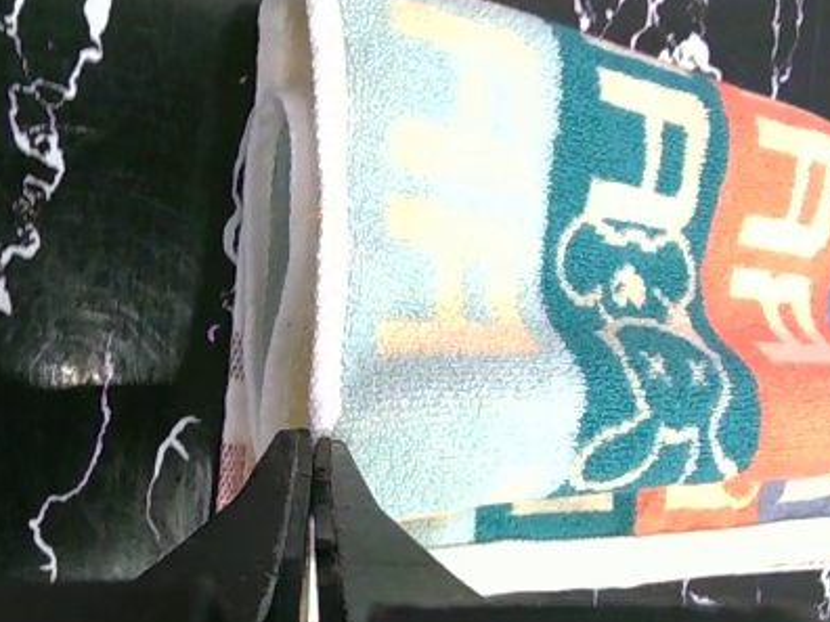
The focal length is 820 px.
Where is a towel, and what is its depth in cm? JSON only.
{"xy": [619, 315], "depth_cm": 20.6}
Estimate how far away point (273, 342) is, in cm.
15.9
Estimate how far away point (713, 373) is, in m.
0.203
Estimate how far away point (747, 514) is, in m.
0.264
